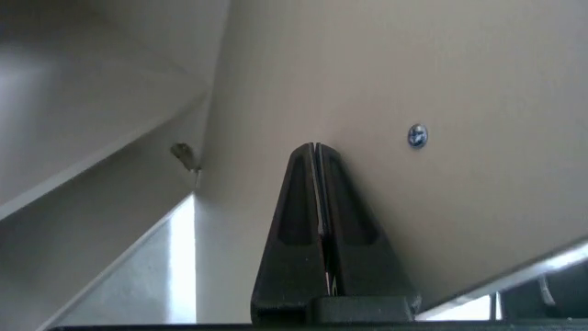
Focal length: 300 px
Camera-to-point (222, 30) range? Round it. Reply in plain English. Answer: Looks like 40 cm.
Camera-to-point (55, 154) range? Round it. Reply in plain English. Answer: Looks like 32 cm.
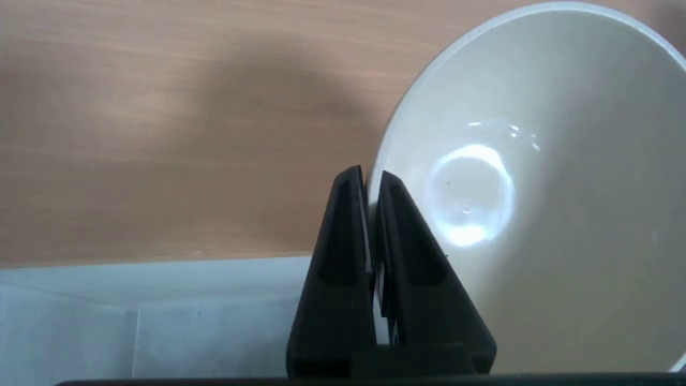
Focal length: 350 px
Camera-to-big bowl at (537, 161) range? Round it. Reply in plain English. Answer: Looks like 17 cm.
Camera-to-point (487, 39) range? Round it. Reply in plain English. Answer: Looks like 12 cm.
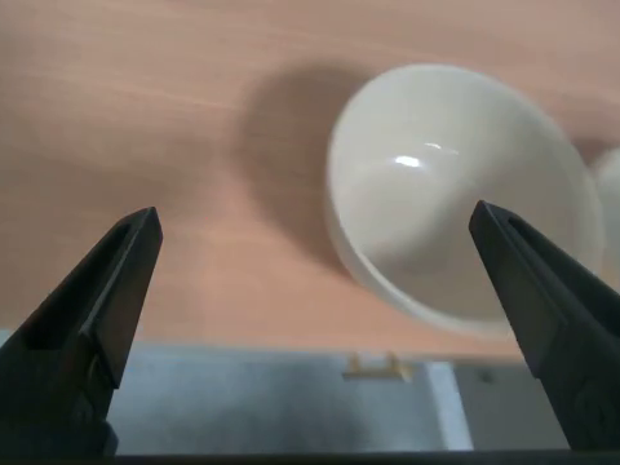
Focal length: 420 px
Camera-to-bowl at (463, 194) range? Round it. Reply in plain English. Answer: Looks like 27 cm.
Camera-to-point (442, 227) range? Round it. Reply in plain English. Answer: Looks like 27 cm.
